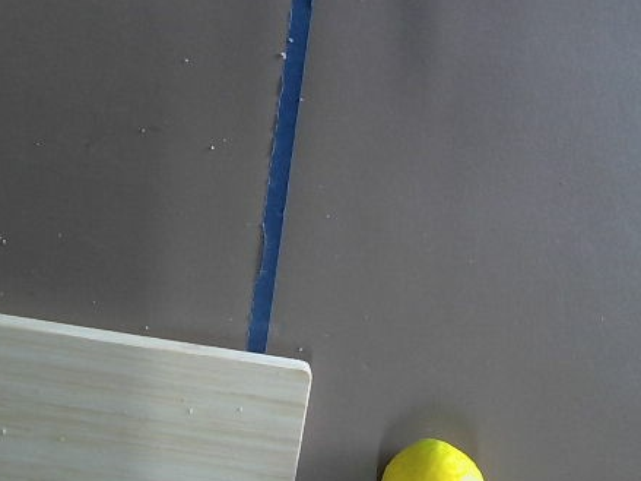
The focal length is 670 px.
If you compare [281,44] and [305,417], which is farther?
[305,417]

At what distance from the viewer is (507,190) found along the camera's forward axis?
0.34 meters

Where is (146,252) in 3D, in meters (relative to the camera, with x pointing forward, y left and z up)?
(0.334, 0.086, -0.006)

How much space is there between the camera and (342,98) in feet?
1.08

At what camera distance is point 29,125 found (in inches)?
12.77

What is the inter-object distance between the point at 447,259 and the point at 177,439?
16.1 centimetres

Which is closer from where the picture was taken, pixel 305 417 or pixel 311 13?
pixel 311 13

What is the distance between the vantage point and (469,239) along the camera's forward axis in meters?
0.34

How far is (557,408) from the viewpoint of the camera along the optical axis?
355mm

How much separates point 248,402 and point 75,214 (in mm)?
126

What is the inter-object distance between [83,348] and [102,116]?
4.43 inches

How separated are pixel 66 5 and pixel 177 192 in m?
0.10

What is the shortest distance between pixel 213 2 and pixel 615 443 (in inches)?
12.03

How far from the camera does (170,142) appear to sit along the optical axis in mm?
329

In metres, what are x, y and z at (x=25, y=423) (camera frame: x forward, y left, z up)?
(0.327, 0.142, -0.088)

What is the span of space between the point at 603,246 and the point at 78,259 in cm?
26.5

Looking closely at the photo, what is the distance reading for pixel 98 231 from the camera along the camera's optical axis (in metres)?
0.33

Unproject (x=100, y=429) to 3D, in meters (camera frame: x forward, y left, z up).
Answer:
(0.330, 0.107, -0.092)

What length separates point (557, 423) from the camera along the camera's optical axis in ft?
1.17

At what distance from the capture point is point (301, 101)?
330 millimetres

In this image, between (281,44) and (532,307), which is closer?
(281,44)
